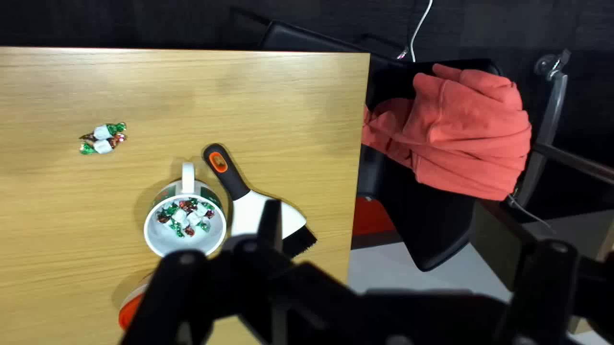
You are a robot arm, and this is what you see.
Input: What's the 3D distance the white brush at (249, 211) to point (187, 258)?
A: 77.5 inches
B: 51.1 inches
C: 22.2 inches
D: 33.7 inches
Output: C: 22.2 inches
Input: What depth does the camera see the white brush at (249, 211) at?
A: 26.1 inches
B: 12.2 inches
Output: A: 26.1 inches
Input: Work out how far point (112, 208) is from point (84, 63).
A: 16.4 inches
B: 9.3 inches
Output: B: 9.3 inches
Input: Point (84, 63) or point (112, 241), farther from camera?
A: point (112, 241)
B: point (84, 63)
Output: A: point (112, 241)
